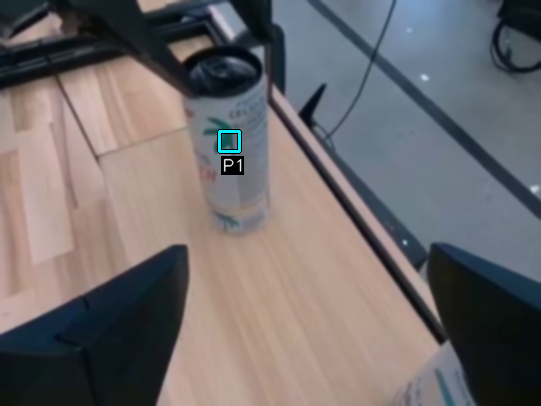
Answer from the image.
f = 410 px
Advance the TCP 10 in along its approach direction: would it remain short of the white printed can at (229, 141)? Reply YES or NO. NO
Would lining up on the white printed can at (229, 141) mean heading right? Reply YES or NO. NO
